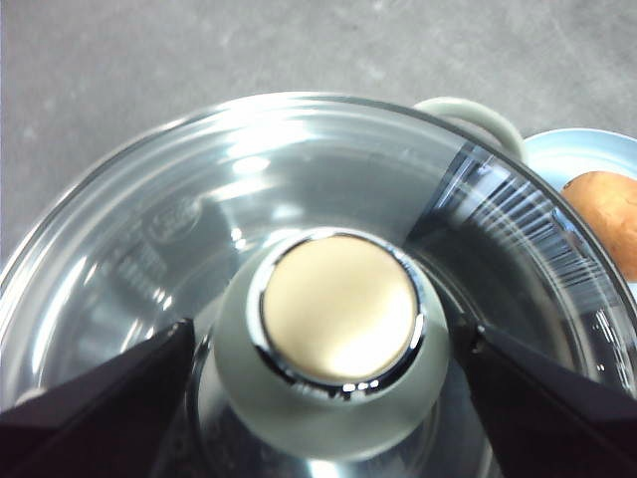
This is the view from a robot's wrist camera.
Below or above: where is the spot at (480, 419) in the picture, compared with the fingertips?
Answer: below
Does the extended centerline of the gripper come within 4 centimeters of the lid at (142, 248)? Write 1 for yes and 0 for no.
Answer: 0
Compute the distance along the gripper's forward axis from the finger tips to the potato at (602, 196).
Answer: 18.0 centimeters
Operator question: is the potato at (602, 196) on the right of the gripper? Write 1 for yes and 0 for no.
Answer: 1
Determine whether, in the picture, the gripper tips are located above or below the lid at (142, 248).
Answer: below
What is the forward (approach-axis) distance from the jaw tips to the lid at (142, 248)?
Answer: 7.0 centimeters
